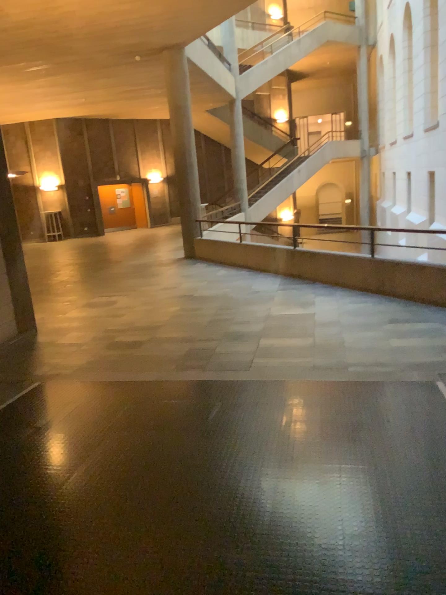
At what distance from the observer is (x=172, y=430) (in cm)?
343

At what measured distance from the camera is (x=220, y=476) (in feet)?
9.16

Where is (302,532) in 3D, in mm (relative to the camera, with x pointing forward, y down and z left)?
(2262, 1118, -371)

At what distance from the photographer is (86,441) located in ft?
11.0

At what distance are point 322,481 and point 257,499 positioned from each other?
1.28 ft

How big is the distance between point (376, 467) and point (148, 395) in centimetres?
202

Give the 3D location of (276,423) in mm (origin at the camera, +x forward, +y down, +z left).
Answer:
(3443, 931, -384)

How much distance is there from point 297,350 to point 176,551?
116 inches

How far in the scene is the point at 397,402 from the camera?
3.66 m

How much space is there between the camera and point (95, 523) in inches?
96.5

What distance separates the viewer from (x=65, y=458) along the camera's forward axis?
10.3ft

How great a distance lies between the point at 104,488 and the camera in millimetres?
2754

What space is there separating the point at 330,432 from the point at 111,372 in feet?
7.84

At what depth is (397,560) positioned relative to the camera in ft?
6.74

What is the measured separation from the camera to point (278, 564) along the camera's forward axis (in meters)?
2.07

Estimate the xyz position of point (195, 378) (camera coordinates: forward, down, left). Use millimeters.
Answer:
(4516, 813, 249)
